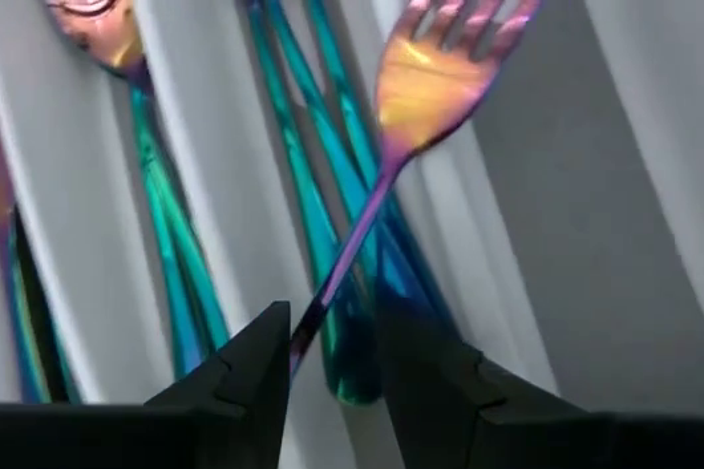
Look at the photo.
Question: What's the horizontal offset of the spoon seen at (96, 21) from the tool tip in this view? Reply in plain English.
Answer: About 7.6 centimetres left.

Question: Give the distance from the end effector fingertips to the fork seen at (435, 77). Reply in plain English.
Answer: roughly 6.3 centimetres

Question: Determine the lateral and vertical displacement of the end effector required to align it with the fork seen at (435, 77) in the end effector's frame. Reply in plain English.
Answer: It's 2.3 centimetres right and 5.6 centimetres up in the gripper's frame.

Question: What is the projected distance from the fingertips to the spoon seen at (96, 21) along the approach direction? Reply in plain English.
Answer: 6.0 centimetres along the approach axis.

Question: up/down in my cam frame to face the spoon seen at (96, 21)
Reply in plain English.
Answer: Move up in the image.

